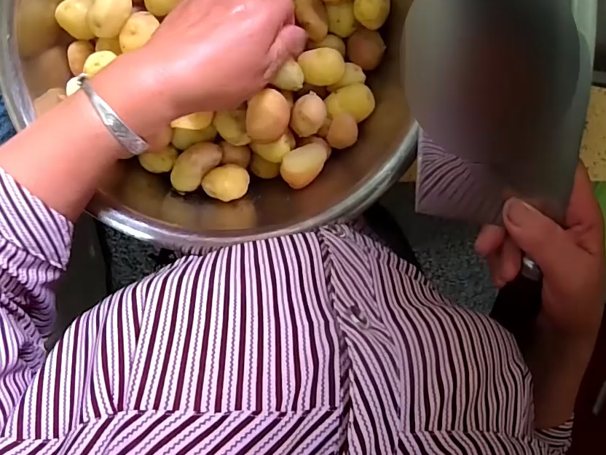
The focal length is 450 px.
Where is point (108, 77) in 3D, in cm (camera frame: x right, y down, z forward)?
(-10.9, -8.7, 23.1)

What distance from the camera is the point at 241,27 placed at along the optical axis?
0.846 ft

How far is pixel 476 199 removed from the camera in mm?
321

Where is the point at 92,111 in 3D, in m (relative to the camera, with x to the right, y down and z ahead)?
(-0.116, -0.066, 0.226)

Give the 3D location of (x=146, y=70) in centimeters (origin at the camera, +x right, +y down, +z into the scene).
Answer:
(-8.7, -9.1, 23.5)

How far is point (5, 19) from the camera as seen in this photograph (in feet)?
0.834

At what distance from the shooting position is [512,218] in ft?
0.831

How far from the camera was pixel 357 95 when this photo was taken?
1.180ft

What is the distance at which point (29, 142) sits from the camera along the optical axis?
219 millimetres

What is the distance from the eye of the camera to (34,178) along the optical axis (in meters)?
0.214

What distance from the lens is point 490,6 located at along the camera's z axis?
1.183 feet

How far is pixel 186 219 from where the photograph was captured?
1.232 ft
